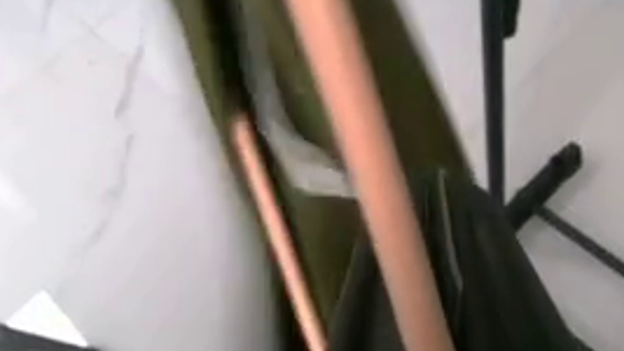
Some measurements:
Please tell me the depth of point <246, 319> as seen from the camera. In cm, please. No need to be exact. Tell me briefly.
The distance from the camera to point <246, 319> is 122 centimeters.

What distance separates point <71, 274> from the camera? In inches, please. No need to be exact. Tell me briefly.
From the viewpoint of this photo, point <71, 274> is 52 inches away.

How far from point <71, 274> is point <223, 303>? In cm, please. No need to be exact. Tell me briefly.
As the crow flies, point <223, 303> to point <71, 274> is 28 centimeters.

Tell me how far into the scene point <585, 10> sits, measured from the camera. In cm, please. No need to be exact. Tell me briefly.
The distance from the camera to point <585, 10> is 141 centimeters.

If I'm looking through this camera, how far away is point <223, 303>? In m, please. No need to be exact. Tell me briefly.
From where the picture was taken, point <223, 303> is about 1.24 meters away.

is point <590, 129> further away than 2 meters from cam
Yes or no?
no

